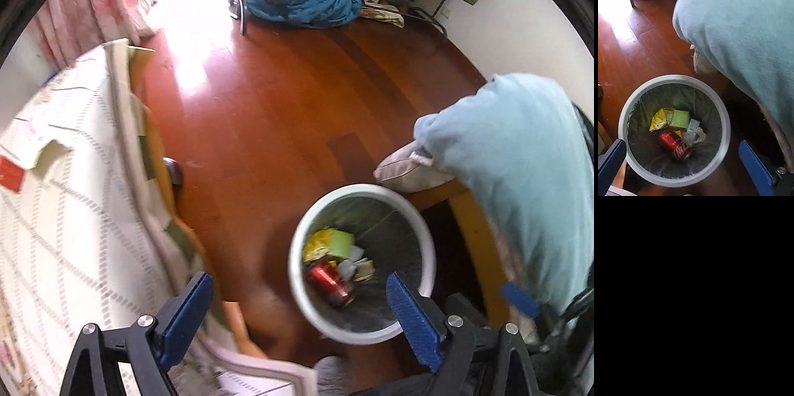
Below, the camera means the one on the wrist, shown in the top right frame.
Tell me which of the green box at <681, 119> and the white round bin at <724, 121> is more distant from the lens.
I'd go with the green box.

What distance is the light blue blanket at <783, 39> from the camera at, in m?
Somewhere near 0.059 metres.

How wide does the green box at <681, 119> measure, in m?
Something like 0.055 metres.

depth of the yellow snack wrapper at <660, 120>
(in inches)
It's 15.8 inches away.

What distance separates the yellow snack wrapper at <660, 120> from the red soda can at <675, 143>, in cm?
Straight line: 8.5 centimetres.

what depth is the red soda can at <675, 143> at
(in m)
0.406 metres.

